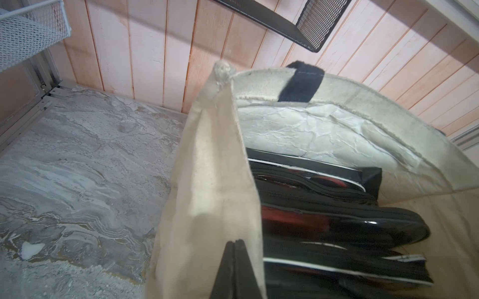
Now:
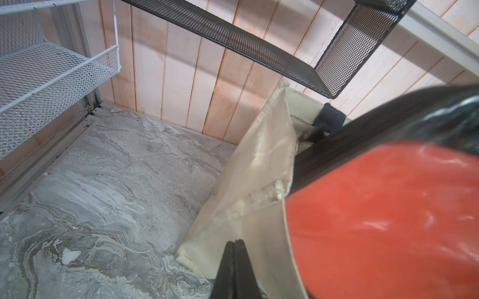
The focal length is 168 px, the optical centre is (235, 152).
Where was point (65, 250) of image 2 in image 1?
[25, 243]
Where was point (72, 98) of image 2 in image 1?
[4, 62]
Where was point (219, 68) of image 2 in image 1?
[193, 33]
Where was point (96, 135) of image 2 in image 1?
[56, 117]
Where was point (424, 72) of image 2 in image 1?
[407, 29]
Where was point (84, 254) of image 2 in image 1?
[49, 246]
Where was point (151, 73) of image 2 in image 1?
[114, 43]
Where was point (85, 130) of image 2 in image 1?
[42, 112]
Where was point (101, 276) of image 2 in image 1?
[71, 267]
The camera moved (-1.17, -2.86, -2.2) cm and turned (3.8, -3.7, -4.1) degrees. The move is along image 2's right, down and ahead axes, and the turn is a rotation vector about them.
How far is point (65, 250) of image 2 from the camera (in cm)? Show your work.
Same point in image 1: (25, 243)
Lens distortion: small, but non-square pixels can throw off triangulation
Depth: about 23.8 cm
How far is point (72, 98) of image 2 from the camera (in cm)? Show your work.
Same point in image 1: (4, 62)
Lens distortion: small
Corrected for the turn = (4, 62) rotated by (-3.8, 3.7, 4.1) degrees = (45, 68)
Parallax in y = 68 - 98 = -30 px
Pixels from centre = 68 - 152 = -84 px
Depth = (focal length * move down - pixels from centre * move ahead) / parallax = (168 * (-2.86) - (-84) * (-2.2)) / (-30) = (-480.48 - 184.8) / (-30) = -665.28 / (-30) = 22.2 cm
